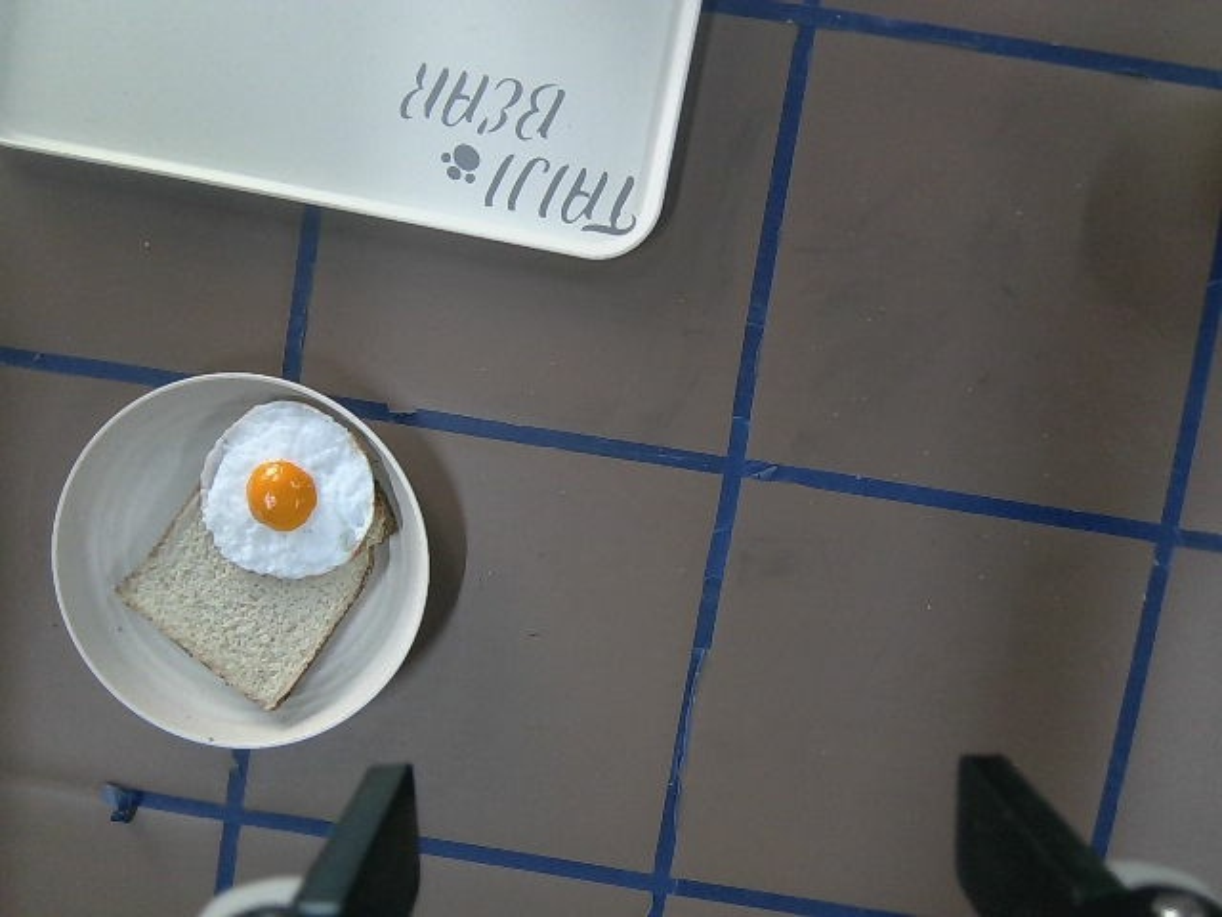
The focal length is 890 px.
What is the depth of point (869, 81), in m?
0.466
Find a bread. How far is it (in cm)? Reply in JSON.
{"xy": [256, 629], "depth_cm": 47.6}
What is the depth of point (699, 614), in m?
0.490
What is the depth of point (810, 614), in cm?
48.9
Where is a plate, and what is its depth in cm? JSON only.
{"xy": [134, 476], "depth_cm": 47.7}
